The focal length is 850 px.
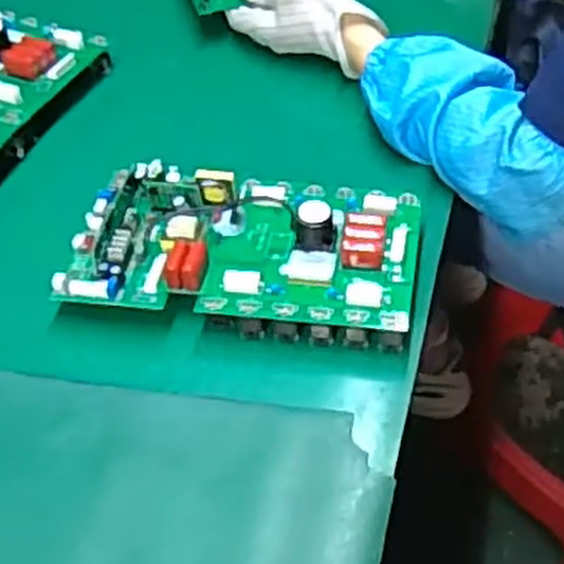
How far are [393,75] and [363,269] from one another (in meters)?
0.183

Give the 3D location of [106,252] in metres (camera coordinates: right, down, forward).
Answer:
(-0.111, -0.020, 0.576)

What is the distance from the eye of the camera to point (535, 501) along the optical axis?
1.075m

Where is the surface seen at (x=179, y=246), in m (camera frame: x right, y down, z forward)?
(-0.064, -0.024, 0.563)

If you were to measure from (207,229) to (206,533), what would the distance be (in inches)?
8.12

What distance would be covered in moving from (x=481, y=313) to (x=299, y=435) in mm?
662

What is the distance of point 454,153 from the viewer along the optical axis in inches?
23.92

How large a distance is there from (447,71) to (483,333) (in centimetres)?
58.1

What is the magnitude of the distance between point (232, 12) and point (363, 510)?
0.473 m

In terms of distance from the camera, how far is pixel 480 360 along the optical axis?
1.129 m

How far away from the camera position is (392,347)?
1.798 ft

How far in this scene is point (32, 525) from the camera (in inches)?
19.15

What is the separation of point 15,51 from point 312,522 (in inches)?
17.73

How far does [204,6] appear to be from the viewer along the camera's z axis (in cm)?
75.9

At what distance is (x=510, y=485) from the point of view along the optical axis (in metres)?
1.083

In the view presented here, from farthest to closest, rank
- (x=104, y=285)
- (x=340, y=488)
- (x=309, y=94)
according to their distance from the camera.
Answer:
(x=309, y=94)
(x=104, y=285)
(x=340, y=488)

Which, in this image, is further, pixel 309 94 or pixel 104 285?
pixel 309 94

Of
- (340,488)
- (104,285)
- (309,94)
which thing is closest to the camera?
(340,488)

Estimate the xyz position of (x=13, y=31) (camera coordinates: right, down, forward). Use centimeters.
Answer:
(-21.7, -20.7, 72.7)

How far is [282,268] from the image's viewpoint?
1.844ft

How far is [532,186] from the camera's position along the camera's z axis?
1.880 feet

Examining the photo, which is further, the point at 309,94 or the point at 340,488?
the point at 309,94
